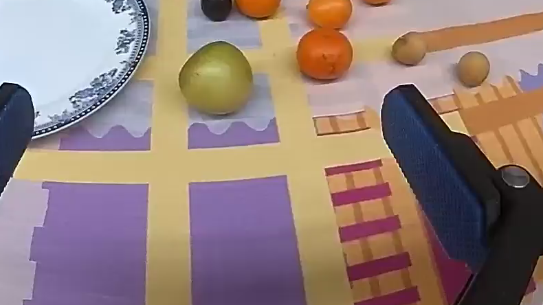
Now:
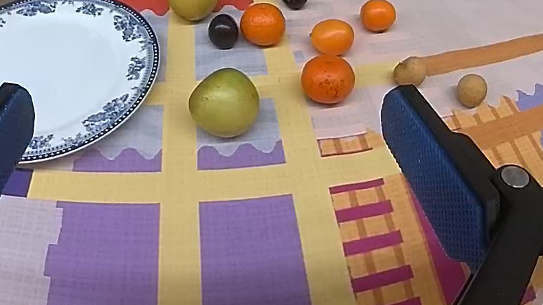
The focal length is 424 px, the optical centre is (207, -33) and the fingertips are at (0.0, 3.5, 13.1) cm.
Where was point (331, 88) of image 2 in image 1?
[328, 64]
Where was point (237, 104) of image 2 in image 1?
[229, 79]
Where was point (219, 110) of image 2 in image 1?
[210, 86]
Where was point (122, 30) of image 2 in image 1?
[111, 2]
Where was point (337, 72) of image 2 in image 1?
[334, 47]
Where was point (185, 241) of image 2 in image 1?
[175, 224]
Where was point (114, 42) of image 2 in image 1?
[103, 15]
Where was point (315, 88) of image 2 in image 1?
[312, 63]
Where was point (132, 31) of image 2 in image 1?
[122, 3]
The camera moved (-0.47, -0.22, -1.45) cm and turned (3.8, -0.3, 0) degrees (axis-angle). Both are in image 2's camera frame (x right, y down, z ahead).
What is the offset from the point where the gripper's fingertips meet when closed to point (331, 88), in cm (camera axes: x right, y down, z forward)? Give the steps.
Match in image 1: (328, 64)
Lens distortion: small
Corrected for the turn = (328, 64) rotated by (-3.8, 0.3, 0) degrees = (333, 94)
Shift in y = 94 - 88 = 6 px, too small to triangulate
Depth by eye: about 28.9 cm
Right of the camera: about 9.0 cm
Down from the camera: about 8.8 cm
From the fingertips = (right, down, depth) - fingertips = (9.0, 8.8, 28.9) - (0.0, 3.5, 13.1) = (9.0, 5.3, 15.8) cm
Would closing now pinch that exact spot? no
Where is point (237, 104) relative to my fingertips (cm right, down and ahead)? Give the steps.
Match in image 1: (229, 79)
Lens distortion: small
Corrected for the turn = (229, 79) rotated by (-3.8, 0.3, 0) degrees = (232, 110)
Shift in y = 110 - 104 = 6 px, too small to triangulate
Depth by eye: about 26.9 cm
Right of the camera: about 2.0 cm
Down from the camera: about 9.0 cm
From the fingertips = (right, down, depth) - fingertips = (2.0, 9.0, 26.9) - (0.0, 3.5, 13.1) = (2.0, 5.5, 13.8) cm
Would closing now pinch that exact spot? no
